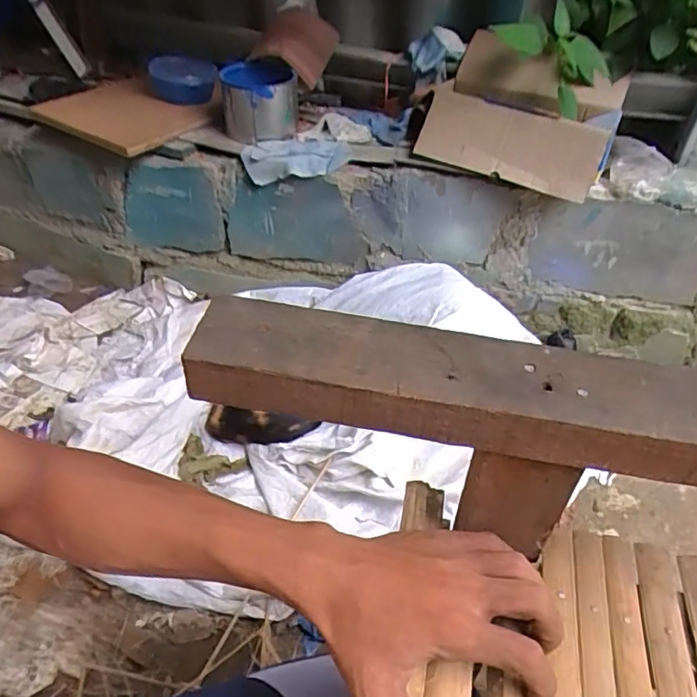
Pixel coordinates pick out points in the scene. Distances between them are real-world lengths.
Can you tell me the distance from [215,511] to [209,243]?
35.39 inches

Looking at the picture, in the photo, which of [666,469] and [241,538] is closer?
[666,469]

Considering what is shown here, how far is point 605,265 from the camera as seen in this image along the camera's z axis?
43.53 inches

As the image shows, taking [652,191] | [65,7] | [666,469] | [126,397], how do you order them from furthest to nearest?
1. [65,7]
2. [652,191]
3. [126,397]
4. [666,469]

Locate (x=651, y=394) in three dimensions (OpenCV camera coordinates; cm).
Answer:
(15.8, 2.4, 28.5)

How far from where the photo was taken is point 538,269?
45.54 inches

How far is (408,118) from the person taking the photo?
1.052 metres

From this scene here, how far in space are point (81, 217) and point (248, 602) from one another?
920 millimetres

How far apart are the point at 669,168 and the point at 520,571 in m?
1.064

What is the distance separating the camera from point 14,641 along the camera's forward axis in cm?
75.3

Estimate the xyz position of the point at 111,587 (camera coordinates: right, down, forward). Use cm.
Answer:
(-34.5, 35.0, 79.6)

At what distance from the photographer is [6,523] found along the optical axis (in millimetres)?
377

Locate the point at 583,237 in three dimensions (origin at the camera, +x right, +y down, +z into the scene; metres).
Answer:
(0.465, -0.220, 1.079)

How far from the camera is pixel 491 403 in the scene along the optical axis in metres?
0.277

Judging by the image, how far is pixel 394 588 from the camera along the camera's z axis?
31.7 centimetres

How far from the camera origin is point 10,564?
83.8cm

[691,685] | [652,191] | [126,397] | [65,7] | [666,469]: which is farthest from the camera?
[65,7]

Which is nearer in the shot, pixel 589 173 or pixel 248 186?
pixel 589 173

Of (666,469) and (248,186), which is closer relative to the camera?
(666,469)

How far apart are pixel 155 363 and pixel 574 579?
928mm

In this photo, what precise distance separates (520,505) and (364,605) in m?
0.114

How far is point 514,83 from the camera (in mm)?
1172

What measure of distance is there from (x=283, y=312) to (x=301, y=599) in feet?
0.564
